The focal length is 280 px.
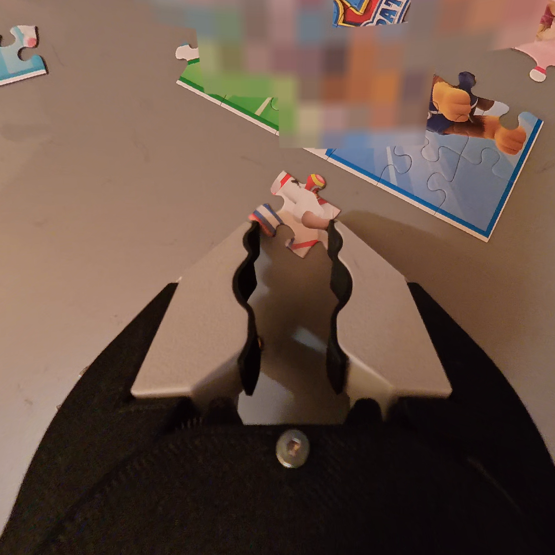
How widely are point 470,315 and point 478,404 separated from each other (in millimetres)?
101

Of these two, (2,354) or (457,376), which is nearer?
(457,376)

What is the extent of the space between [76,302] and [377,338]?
15.5 centimetres

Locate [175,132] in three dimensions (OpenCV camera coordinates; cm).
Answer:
(-5.7, -8.4, 16.0)

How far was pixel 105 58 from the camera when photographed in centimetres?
16.5

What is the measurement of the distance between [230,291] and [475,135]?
0.163 m

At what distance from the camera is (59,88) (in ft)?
0.544

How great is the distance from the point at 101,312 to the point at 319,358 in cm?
11.6

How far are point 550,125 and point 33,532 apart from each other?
24.9 cm

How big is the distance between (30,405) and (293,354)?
13.3 cm

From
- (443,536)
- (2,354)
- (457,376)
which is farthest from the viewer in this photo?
(2,354)

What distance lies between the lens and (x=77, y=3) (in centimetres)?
16.8

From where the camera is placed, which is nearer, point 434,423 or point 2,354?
point 434,423

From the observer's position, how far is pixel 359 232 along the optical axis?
14.9 cm

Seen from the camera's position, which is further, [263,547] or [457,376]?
[457,376]

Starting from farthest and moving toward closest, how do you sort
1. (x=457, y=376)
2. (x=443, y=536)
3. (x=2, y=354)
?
1. (x=2, y=354)
2. (x=457, y=376)
3. (x=443, y=536)

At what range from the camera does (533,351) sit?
5.48 inches

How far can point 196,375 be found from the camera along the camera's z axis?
70 millimetres

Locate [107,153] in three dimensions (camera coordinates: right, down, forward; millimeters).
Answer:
(-95, -71, 162)

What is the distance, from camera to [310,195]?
0.499 feet

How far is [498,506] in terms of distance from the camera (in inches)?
1.74

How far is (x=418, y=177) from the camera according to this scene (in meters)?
0.148

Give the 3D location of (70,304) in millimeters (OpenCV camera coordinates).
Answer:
(-107, 12, 159)
